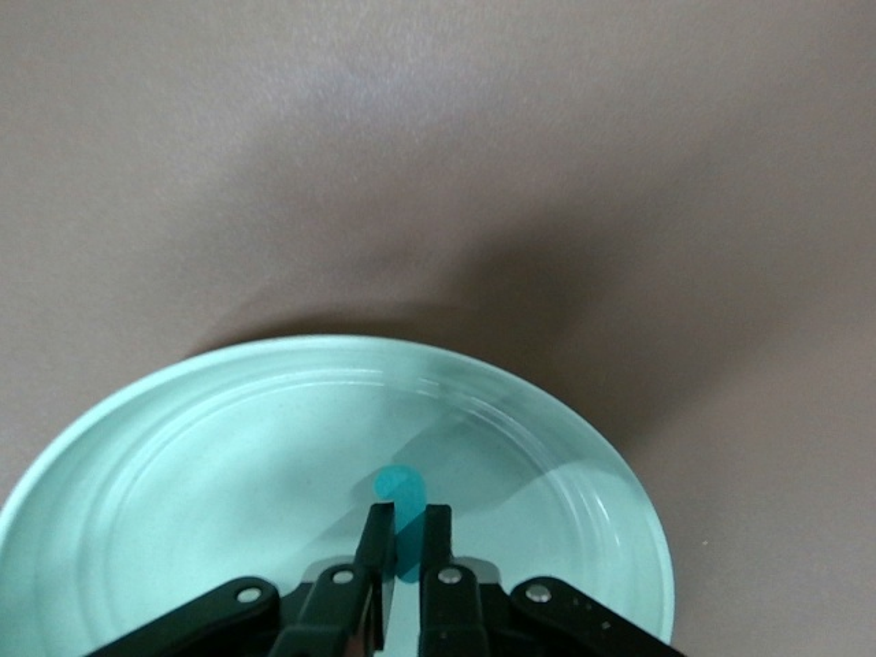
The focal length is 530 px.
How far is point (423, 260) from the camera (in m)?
0.148
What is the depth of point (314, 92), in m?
0.134
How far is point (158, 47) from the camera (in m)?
0.128
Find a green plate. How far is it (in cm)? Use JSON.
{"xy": [229, 466], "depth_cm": 15.6}
